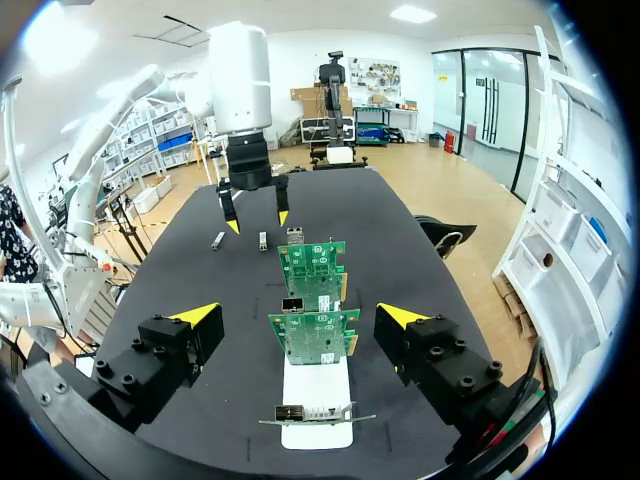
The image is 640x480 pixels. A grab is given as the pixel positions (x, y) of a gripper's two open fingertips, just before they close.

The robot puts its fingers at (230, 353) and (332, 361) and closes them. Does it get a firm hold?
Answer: No

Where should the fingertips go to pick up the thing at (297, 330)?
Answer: [[276, 299], [360, 353]]

